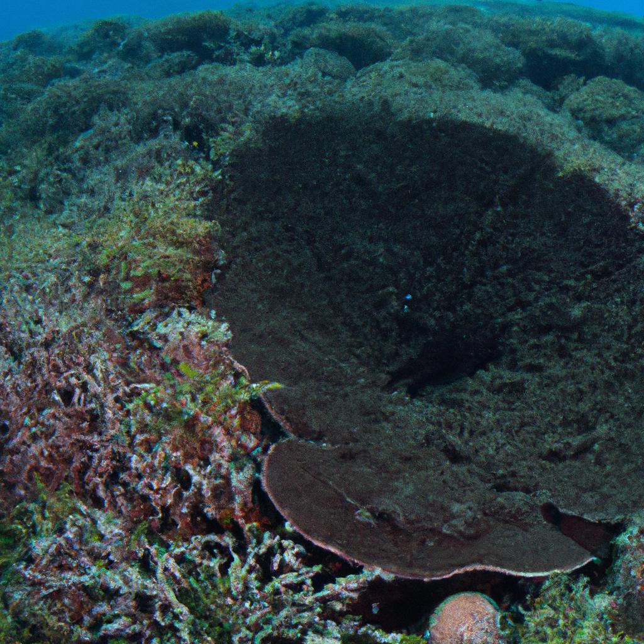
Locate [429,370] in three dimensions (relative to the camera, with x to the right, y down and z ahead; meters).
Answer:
(0.79, 0.35, 3.20)

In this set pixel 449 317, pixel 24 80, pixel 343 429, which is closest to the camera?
pixel 343 429

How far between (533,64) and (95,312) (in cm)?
1066

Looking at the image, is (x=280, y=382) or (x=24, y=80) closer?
(x=280, y=382)

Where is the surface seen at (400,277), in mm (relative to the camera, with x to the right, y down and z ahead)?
(615, -348, 3424)

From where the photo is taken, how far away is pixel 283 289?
3471 millimetres

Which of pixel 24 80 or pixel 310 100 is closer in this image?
pixel 310 100

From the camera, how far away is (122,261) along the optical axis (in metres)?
3.56

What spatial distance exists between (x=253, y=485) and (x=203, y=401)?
1.84ft

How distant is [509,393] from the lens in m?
2.82

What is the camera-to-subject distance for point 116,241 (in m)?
3.71

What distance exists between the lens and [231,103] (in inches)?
215

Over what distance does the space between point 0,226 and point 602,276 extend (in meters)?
6.09

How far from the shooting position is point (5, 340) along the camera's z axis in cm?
293

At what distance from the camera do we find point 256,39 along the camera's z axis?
10742mm

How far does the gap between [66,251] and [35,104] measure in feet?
20.0

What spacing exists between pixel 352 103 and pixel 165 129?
2.68m

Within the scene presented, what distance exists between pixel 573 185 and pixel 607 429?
1.75m

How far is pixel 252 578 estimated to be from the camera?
1.87 metres

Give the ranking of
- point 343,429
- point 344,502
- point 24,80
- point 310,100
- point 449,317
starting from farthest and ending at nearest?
point 24,80 > point 310,100 > point 449,317 > point 343,429 > point 344,502

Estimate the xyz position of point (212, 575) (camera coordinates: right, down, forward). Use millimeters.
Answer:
(-473, 1099, 1889)

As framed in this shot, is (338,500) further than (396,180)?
No

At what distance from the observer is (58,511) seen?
2062mm
